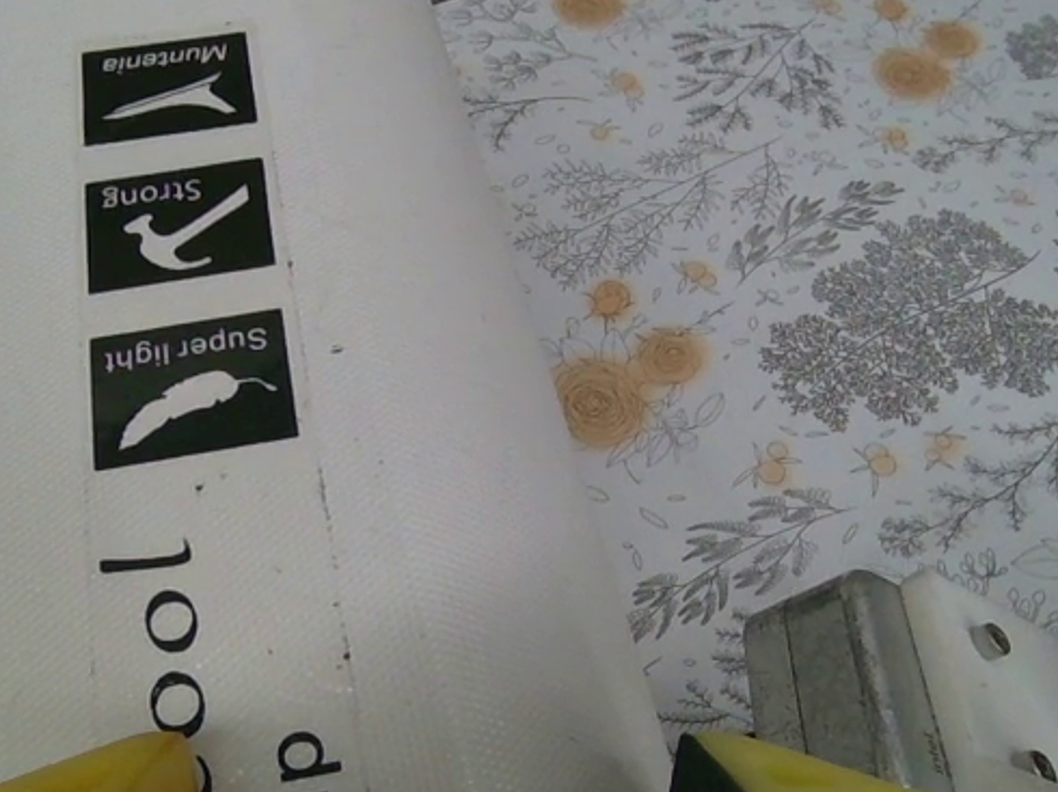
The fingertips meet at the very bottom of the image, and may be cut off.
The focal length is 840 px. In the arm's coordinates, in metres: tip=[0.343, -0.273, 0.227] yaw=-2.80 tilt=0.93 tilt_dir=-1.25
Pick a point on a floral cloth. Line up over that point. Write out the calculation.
Floral cloth: at (802, 180)
Where the gripper would land: (440, 779)
Gap right in the image ≈ 0.195 m
Gap up in the image ≈ 0.309 m
Image right, in the arm's axes = (cos(yaw), sin(yaw)) = (cos(-2.80), sin(-2.80)) = (-0.942, -0.335)
Image up, in the arm's axes = (-sin(yaw), cos(yaw)) = (0.335, -0.942)
Move = gap right × image right + gap up × image up = 0.195 × (-0.942, -0.335) + 0.309 × (0.335, -0.942) = (-0.080, -0.356) m
New position = tip + move = (0.343, -0.273) + (-0.080, -0.356) = (0.263, -0.629) m
Distance to move = √((-0.080)² + (-0.356)²) = 0.365 m
Already lined up (within 0.02 m)? 0.365 ≥ 0.02, so no
